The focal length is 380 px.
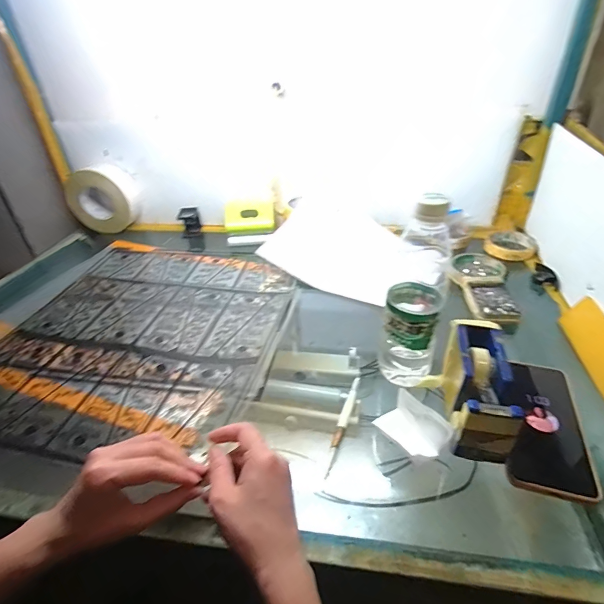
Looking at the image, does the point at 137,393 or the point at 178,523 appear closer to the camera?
the point at 178,523

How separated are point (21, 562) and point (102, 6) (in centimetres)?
65.7

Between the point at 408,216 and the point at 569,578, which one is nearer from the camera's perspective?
the point at 569,578

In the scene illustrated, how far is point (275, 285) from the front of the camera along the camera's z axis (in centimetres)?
66.8

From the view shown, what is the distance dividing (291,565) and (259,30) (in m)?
0.829

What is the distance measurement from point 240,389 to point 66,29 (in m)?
0.586

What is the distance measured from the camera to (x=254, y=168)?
94.6cm

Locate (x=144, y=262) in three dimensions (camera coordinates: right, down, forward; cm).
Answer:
(-32.1, -8.1, 76.7)

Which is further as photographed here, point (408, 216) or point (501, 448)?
point (408, 216)

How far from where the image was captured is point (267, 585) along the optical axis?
0.270 meters

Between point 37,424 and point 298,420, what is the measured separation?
1.160ft

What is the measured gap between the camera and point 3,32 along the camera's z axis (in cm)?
65.7

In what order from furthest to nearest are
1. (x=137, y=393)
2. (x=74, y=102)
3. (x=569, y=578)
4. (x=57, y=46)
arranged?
(x=74, y=102) → (x=57, y=46) → (x=137, y=393) → (x=569, y=578)

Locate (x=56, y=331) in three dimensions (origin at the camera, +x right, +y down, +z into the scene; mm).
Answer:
(-384, 46, 590)

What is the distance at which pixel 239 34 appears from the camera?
27.33 inches

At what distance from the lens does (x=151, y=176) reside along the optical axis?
0.880 meters

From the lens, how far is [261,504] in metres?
0.294

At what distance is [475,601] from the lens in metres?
0.340

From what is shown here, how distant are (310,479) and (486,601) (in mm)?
278

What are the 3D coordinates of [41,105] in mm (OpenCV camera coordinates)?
(-553, -417, 800)

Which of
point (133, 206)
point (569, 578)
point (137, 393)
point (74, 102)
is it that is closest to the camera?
point (569, 578)

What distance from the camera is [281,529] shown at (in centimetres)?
29.3

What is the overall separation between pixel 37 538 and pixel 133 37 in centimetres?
67.7
